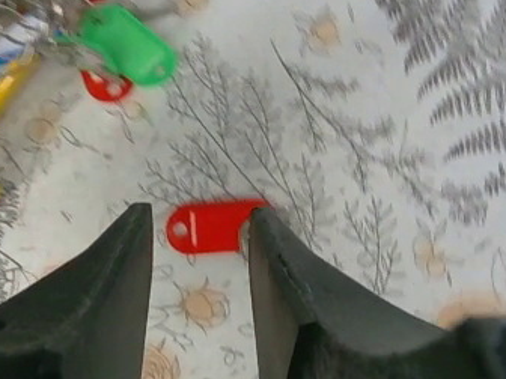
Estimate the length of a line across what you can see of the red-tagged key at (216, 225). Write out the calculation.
True size ≈ 2.1 cm
Edges: (215, 202), (218, 251)
Size in the image = √((218 - 215)² + (251 - 202)²) = 49 px
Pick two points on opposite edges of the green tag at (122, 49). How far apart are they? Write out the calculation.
True size ≈ 2.4 cm
Edges: (107, 68), (144, 24)
Size in the image = √((144 - 107)² + (68 - 24)²) = 57 px
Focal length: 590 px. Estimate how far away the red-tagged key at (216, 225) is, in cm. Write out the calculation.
Depth = focal length · true size / size in the image = 590 · 2.1 / 49 = 25.3 cm
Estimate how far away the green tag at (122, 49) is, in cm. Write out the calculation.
Depth = focal length · true size / size in the image = 590 · 2.4 / 57 = 24.8 cm
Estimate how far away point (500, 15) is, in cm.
26.7
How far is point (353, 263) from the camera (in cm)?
25.5
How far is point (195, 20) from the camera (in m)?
0.264
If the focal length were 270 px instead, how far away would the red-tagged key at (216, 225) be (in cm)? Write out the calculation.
Depth = focal length · true size / size in the image = 270 · 2.1 / 49 = 11.6 cm
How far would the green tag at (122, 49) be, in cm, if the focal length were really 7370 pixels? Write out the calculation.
Depth = focal length · true size / size in the image = 7370 · 2.4 / 57 = 310.3 cm
